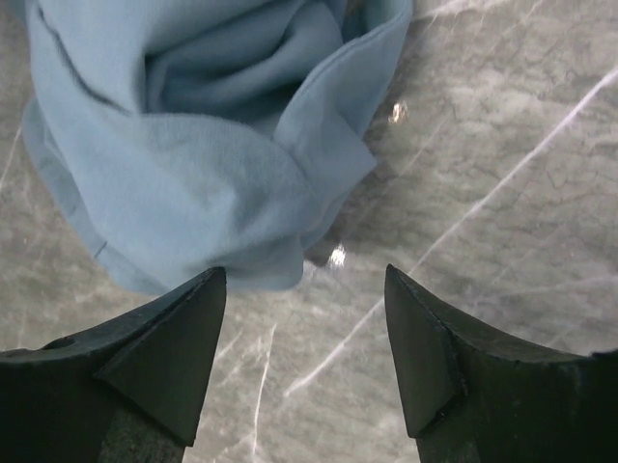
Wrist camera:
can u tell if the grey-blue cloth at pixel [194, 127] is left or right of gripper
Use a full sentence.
From the hand's current position, the grey-blue cloth at pixel [194, 127] is to the left.
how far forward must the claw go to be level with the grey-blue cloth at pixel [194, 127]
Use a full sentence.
Counting only the direction the gripper points, the grey-blue cloth at pixel [194, 127] is ahead of the jaw tips by 1.9 centimetres.
